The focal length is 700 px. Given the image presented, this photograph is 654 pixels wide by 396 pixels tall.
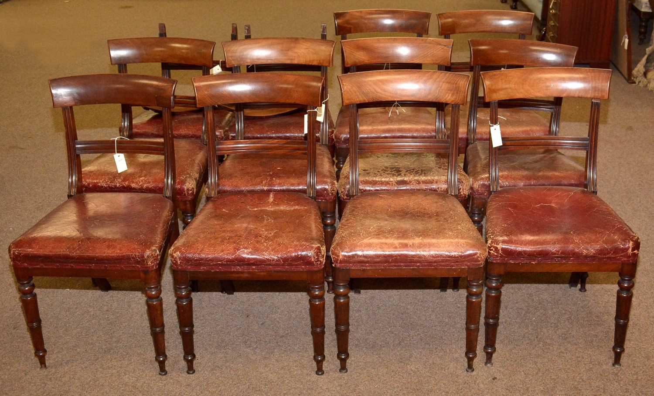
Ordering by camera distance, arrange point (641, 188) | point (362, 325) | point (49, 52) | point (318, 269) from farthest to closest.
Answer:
point (49, 52), point (641, 188), point (362, 325), point (318, 269)

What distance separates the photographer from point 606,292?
2787 mm

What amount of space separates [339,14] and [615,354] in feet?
6.64

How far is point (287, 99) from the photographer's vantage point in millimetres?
2465

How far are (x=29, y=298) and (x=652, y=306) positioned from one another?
226cm

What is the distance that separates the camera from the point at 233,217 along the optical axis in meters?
2.34

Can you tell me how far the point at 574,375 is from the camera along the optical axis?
7.57 feet

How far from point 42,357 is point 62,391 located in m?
0.18

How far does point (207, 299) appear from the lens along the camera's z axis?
9.20ft

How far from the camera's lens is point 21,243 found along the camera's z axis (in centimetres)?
221

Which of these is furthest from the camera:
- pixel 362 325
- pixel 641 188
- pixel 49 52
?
pixel 49 52

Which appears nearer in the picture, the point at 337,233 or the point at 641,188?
the point at 337,233

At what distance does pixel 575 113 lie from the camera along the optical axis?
184 inches

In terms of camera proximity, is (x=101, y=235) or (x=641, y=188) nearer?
(x=101, y=235)

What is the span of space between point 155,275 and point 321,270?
533mm

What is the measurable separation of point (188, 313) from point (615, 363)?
1.44 meters

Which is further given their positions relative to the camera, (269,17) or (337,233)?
(269,17)

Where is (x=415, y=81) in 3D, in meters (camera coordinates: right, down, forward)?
(0.31, -0.40, 2.42)

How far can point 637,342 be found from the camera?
8.09 ft

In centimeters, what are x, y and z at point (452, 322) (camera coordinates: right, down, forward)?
(47, 47, 262)

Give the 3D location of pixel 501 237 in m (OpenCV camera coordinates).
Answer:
(0.55, 0.13, 2.20)

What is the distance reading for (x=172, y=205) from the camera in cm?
250

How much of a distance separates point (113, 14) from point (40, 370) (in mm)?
6819
